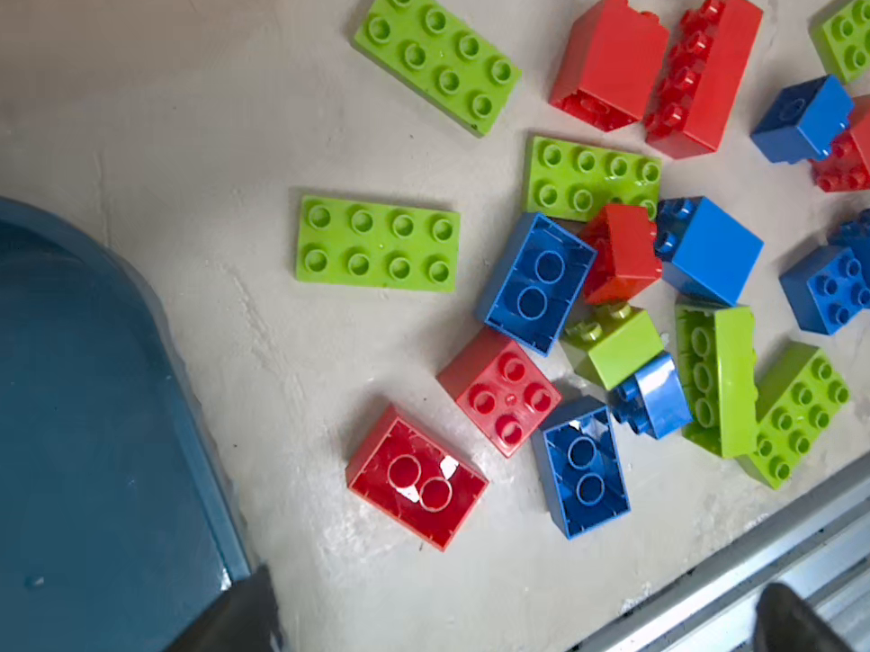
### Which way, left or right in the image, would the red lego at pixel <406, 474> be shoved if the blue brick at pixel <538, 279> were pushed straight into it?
Left.

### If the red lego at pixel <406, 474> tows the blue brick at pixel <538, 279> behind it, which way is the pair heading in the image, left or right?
Left.

